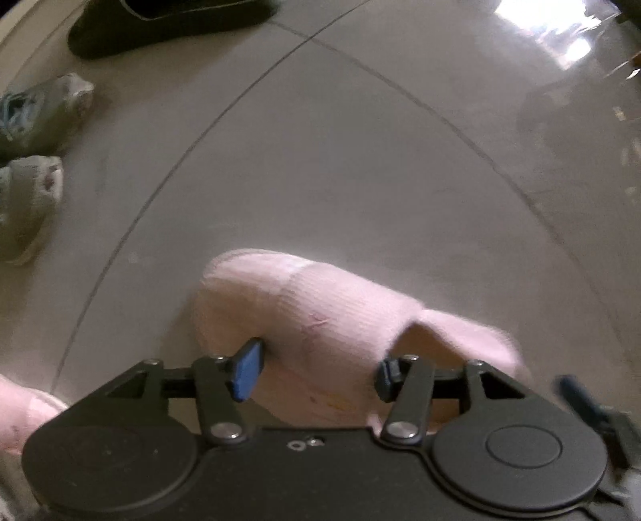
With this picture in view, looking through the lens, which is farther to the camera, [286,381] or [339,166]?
[339,166]

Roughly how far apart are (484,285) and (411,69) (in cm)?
18.0

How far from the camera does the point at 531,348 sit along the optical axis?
193mm

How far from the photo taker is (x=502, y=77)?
0.20m

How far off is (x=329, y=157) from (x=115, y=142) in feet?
0.53

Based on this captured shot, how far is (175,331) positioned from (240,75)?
18.7cm

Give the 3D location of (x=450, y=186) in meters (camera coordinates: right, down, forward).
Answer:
(0.094, -0.063, 0.189)

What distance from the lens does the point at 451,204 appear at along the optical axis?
7.43 inches

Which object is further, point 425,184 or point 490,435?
point 425,184

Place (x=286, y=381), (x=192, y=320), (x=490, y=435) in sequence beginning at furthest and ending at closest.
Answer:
(x=192, y=320), (x=286, y=381), (x=490, y=435)

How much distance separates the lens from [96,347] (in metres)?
0.17

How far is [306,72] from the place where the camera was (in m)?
0.18

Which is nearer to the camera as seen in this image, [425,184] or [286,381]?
[286,381]

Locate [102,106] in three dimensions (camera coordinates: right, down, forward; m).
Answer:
(-0.179, -0.141, 0.170)

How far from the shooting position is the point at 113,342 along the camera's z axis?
6.59 inches

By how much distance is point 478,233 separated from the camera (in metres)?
0.19

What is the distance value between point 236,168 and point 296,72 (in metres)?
0.09

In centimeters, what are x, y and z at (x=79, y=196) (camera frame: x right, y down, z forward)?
(-18.1, -6.0, 16.7)

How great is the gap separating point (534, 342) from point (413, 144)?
0.18m

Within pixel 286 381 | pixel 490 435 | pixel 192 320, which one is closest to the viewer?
pixel 490 435

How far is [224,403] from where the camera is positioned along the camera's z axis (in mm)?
71

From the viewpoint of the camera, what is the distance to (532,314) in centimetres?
19.4

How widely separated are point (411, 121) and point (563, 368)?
257 millimetres
